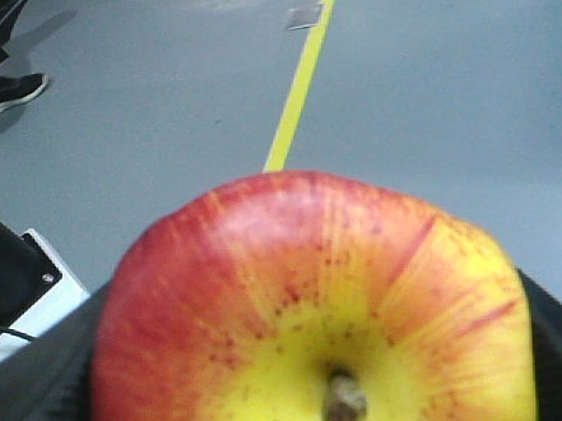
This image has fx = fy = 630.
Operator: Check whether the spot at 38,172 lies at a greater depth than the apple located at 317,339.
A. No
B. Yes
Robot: B
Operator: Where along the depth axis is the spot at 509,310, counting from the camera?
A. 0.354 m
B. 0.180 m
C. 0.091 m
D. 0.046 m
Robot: C
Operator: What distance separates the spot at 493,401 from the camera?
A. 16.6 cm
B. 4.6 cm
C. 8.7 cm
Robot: C
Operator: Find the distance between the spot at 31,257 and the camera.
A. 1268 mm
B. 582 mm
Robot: B
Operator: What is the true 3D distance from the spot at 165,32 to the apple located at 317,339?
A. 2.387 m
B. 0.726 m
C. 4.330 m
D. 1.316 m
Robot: A
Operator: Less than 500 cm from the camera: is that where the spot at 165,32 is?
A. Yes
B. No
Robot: A
